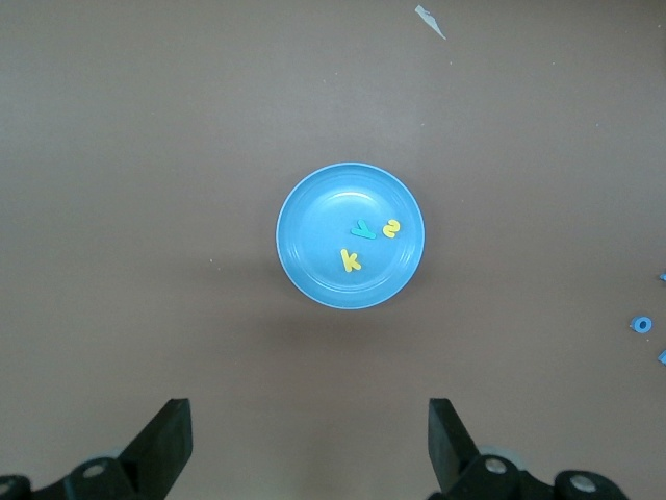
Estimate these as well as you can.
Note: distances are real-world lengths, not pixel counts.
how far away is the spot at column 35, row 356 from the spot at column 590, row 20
Approximately 89.9 cm.
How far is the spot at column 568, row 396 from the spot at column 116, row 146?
Approximately 74.5 cm.
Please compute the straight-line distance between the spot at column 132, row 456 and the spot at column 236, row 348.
Approximately 49.0 cm.
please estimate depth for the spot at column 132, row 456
Approximately 11.4 cm.
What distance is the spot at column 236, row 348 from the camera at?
Approximately 58.9 cm.
